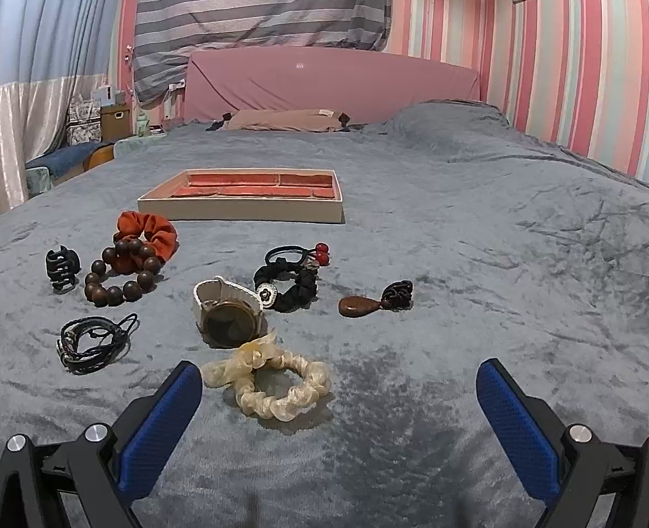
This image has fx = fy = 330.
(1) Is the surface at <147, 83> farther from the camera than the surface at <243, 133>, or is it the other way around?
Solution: The surface at <147, 83>
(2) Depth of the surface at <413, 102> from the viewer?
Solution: 1.93 m
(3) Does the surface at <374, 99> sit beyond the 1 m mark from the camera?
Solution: Yes
